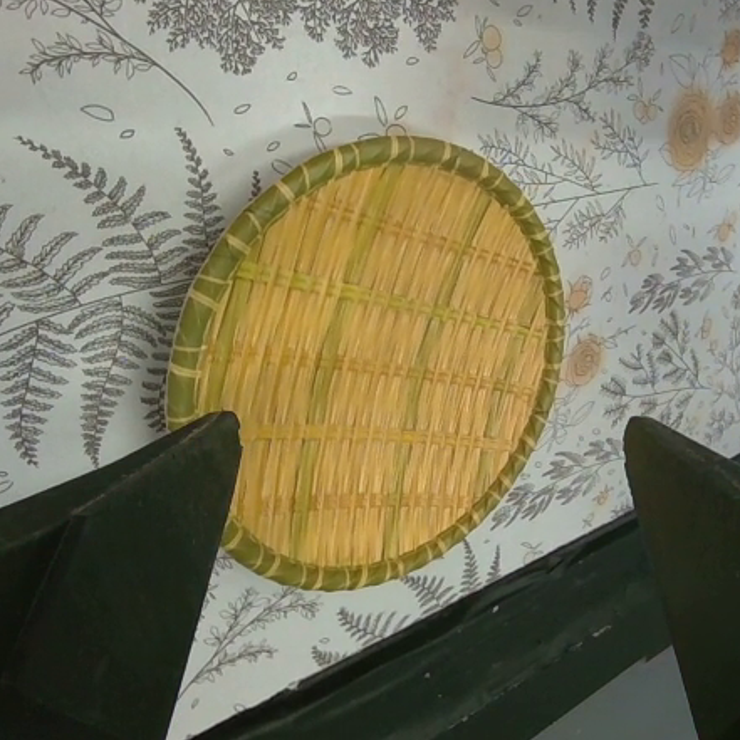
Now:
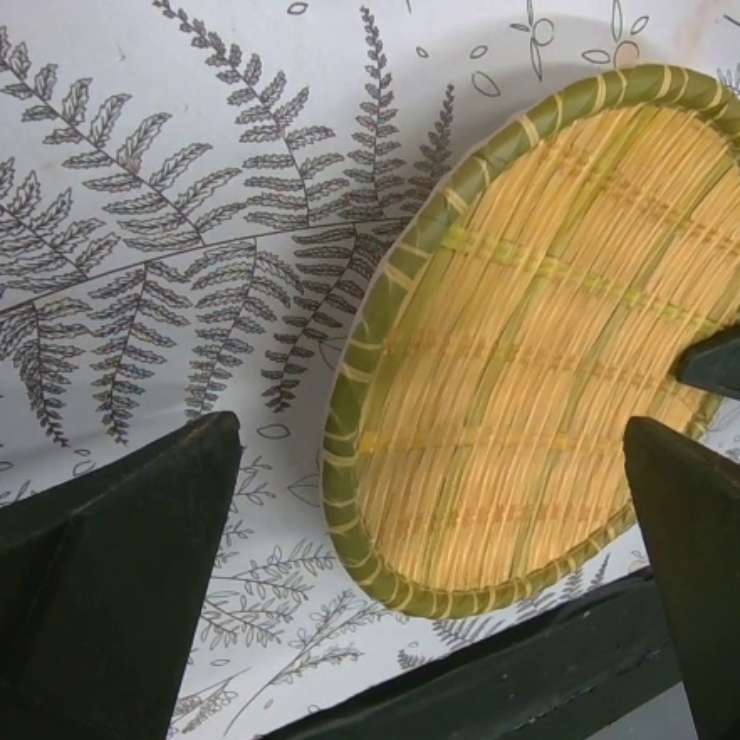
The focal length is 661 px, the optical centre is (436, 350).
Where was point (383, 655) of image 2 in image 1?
[297, 651]
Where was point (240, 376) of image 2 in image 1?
[124, 404]
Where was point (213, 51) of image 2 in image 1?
[69, 168]
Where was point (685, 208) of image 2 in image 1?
[464, 238]
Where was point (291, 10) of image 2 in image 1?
[122, 136]
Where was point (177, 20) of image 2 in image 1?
[39, 152]
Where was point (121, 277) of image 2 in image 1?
[18, 334]
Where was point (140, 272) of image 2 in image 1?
[32, 329]
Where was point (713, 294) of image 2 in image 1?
[518, 305]
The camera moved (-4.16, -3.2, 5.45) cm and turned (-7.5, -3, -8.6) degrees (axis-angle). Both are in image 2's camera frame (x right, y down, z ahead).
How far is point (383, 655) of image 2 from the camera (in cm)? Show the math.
Same point in image 1: (297, 651)
Lens distortion: small
Without the rotation = (297, 651) rotated by (7.5, 3, 8.6) degrees = (304, 530)
Parallax in y = 530 - 655 = -125 px
Pixels from centre = 530 - 350 = 180 px
Depth = (focal length * move down - pixels from centre * move ahead) / parallax = (661 * (-3.2) - 180 * 5.45) / (-125) = (-2115.2 - 981) / (-125) = -3096.2 / (-125) = 24.8 cm
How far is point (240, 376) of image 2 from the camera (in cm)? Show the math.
Same point in image 1: (124, 404)
Lens distortion: small
Without the rotation = (124, 404) rotated by (7.5, 3, 8.6) degrees = (167, 274)
Parallax in y = 274 - 376 = -102 px
Pixels from centre = 274 - 350 = -76 px
Depth = (focal length * move down - pixels from centre * move ahead) / parallax = (661 * (-3.2) - (-76) * 5.45) / (-102) = (-2115.2 - (-414.2)) / (-102) = -1701 / (-102) = 16.7 cm
